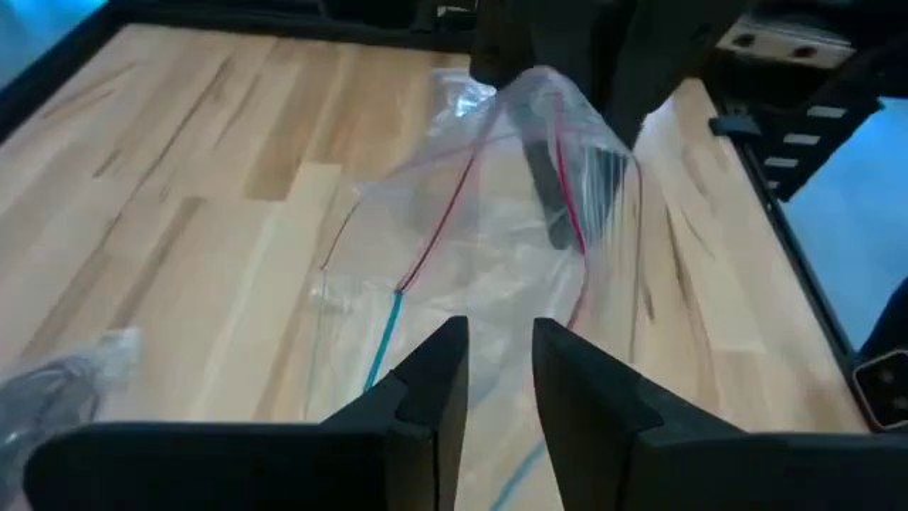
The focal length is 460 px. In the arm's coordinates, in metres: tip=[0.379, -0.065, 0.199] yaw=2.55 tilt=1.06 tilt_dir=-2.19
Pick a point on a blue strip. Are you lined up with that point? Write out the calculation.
Blue strip: at (399, 295)
Spot straight below the gripper: below the picture
Offset right in the picture: about -0.047 m
Offset up in the picture: about 0.151 m
Picture right, in the arm's axes = (cos(yaw), sin(yaw)) = (cos(2.55), sin(2.55)) = (-0.830, 0.558)
Picture up, in the arm's axes = (-sin(yaw), cos(yaw)) = (-0.558, -0.830)
Move = offset right * picture right + offset up * picture up = -0.047 * (-0.830, 0.558) + 0.151 * (-0.558, -0.830) = (-0.045, -0.152) m
Target = tip + move = (0.379, -0.065) + (-0.045, -0.152) = (0.334, -0.217) m
Distance to move = sqrt((-0.045)^2 + (-0.152)^2) = 0.159 m
Lined up (within 0.02 m)? 0.159 >= 0.02, so no
